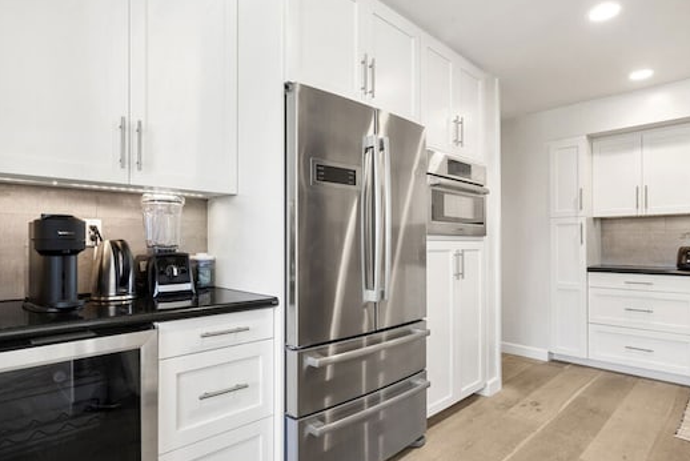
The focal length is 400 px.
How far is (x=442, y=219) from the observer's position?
2.64 meters

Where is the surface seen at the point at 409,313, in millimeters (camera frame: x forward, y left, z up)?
(2267, -368, -474)

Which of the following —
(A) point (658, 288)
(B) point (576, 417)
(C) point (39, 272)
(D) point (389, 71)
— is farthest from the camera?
(A) point (658, 288)

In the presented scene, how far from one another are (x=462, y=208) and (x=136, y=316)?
216 centimetres

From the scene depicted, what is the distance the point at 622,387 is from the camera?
3.27 meters

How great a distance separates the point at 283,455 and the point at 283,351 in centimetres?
46

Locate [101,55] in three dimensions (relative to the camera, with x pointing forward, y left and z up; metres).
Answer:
(1.68, 0.97, 0.70)

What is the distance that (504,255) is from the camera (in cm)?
448

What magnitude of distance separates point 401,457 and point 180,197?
1.83 m

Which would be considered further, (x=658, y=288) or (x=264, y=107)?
(x=658, y=288)

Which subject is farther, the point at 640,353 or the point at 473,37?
the point at 640,353

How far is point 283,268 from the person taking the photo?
178 cm

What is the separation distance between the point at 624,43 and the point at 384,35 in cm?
176

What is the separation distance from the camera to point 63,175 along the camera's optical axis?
5.22 feet

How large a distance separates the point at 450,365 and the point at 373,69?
6.33 feet

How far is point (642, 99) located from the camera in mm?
3558

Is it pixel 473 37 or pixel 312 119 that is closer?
pixel 312 119

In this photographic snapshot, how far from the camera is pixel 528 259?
4252 millimetres

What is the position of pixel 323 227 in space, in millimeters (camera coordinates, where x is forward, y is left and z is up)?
(1817, 97, 13)

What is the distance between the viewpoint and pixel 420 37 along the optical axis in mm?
2509

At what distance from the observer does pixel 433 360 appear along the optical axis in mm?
2562

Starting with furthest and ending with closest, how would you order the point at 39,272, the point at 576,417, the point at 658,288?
1. the point at 658,288
2. the point at 576,417
3. the point at 39,272

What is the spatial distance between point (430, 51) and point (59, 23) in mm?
1954
